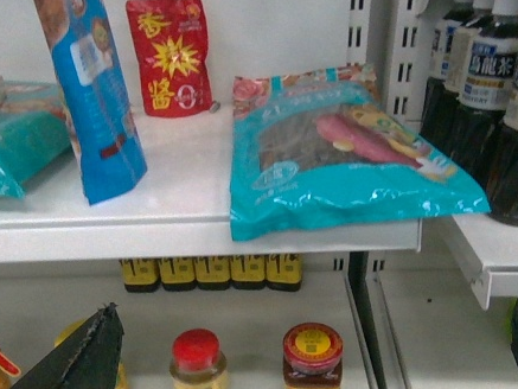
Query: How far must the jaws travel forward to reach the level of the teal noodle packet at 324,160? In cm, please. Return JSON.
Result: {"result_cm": 30.2}
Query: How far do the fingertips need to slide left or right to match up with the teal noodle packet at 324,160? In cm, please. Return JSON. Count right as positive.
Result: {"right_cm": 4.1}
